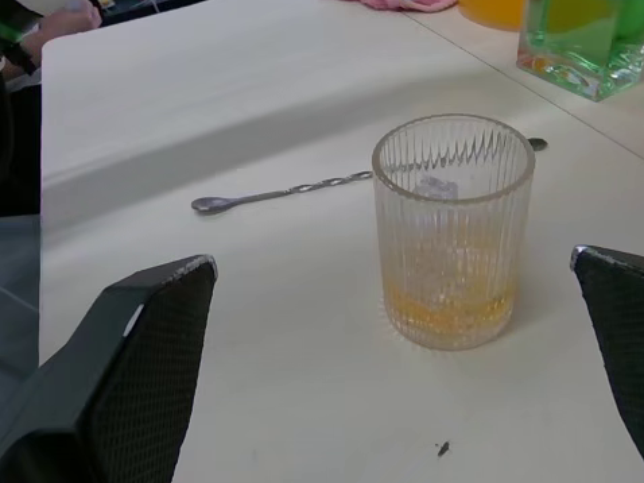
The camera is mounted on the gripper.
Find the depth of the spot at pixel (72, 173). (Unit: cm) 42
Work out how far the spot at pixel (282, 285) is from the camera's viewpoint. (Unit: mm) 307
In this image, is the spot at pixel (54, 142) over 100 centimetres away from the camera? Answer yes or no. No.
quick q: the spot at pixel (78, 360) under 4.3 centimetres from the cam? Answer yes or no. No.
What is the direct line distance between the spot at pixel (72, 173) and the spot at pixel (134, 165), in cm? 5
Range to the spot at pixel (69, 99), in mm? 523
